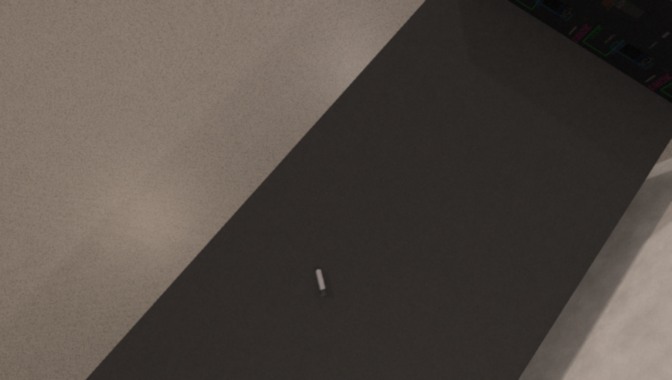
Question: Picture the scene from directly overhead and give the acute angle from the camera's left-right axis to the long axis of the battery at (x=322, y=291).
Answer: ~76°

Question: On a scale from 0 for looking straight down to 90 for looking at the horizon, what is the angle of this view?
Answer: ~15°

